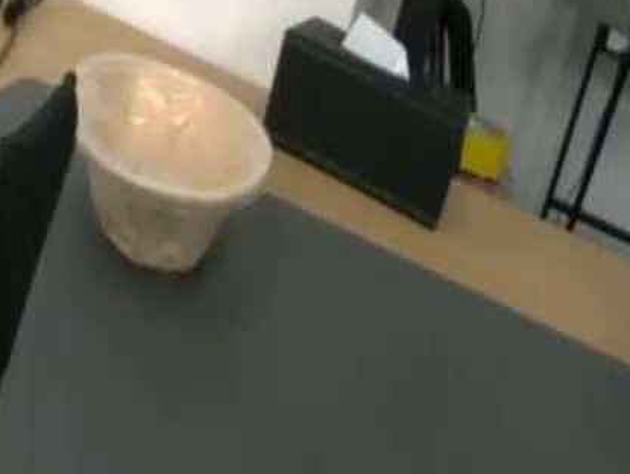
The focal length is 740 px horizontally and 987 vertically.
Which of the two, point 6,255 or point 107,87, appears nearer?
point 6,255

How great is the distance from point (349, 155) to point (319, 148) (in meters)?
0.032

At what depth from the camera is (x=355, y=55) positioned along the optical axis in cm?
76.9

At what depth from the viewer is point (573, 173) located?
2979 millimetres

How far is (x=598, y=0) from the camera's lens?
192.2 centimetres

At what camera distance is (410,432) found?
47.9 centimetres

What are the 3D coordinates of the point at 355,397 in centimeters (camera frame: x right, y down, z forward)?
(2.6, 7.6, 48.5)

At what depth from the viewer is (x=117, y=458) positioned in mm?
375

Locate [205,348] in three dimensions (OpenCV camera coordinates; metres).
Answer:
(-0.068, 0.051, 0.468)

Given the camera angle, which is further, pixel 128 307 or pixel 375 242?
pixel 375 242

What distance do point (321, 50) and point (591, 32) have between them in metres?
2.549

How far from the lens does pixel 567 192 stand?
2996 millimetres

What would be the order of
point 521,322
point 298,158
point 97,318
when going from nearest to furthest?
point 97,318 < point 521,322 < point 298,158

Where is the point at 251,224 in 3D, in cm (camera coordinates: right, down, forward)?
(-5.3, -0.9, 61.6)

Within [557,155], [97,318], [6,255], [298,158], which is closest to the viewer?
[6,255]

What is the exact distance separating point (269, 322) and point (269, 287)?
39mm

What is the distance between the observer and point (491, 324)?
0.636 metres

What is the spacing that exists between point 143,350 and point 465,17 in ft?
7.101

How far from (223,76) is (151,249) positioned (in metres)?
0.442

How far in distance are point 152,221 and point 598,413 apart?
0.357 metres

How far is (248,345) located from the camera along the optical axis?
487 millimetres

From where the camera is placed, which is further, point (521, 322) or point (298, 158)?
point (298, 158)

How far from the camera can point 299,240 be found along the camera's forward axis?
24.69 inches
